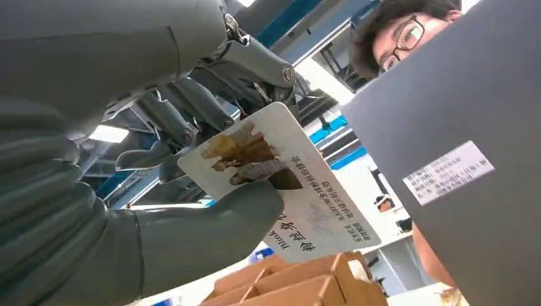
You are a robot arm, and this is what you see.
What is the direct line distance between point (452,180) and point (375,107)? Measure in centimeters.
Looks like 9.3cm.
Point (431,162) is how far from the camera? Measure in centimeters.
The camera is 24.2cm from point (431,162).
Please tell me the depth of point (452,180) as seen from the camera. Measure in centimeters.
Looks like 23.6cm.
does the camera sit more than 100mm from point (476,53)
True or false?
true
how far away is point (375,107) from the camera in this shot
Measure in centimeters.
I'd say 26.1cm.
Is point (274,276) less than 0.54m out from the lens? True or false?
true
